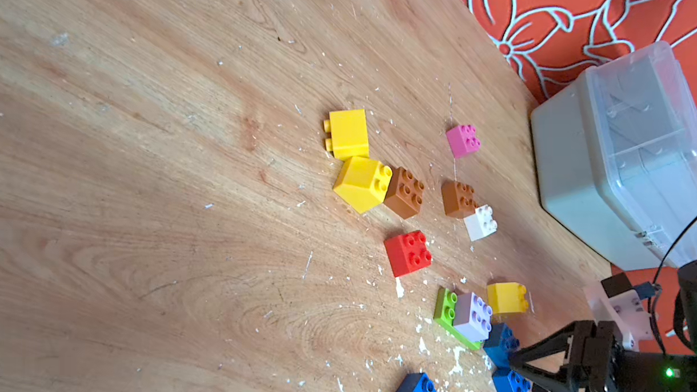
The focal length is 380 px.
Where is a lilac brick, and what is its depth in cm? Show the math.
Pixel: (473, 312)
Edge pixels: (469, 340), (477, 295)
Size in pixels = √((477 - 469)² + (340 - 295)²) = 46 px
True size ≈ 4.1 cm
Distance = focal length × true size / size in pixels = 380 × 4.1 / 46 = 33.9 cm
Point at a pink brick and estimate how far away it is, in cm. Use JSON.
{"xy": [462, 136], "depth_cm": 45.2}
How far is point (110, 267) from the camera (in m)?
0.193
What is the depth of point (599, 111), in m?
0.566
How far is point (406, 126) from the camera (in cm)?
40.7
